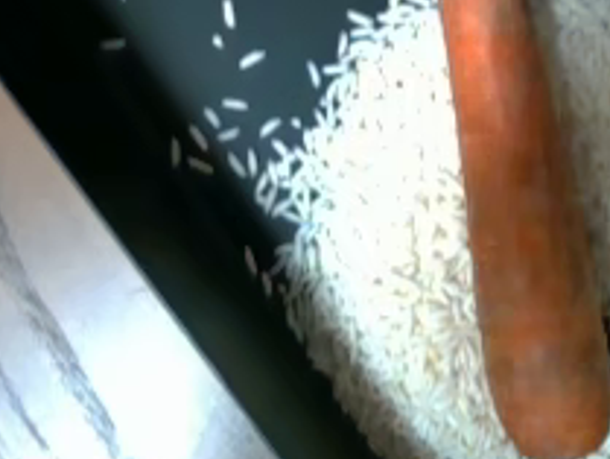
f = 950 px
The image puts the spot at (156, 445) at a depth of 0.25m.
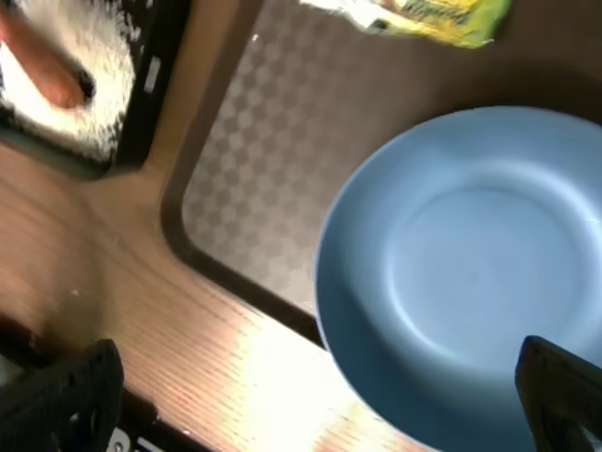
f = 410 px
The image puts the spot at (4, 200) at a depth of 0.39m.
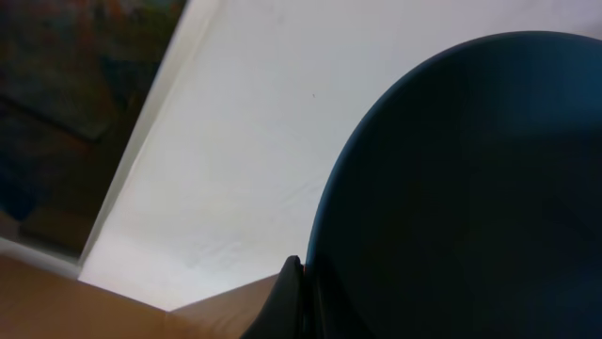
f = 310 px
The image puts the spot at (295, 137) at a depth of 0.35m.
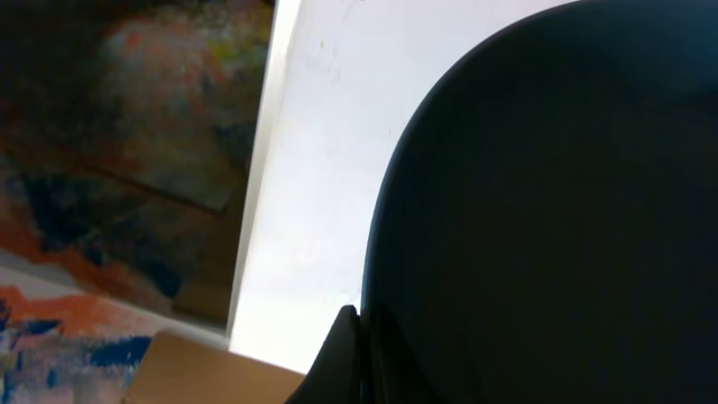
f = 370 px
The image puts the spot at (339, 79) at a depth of 0.33m.
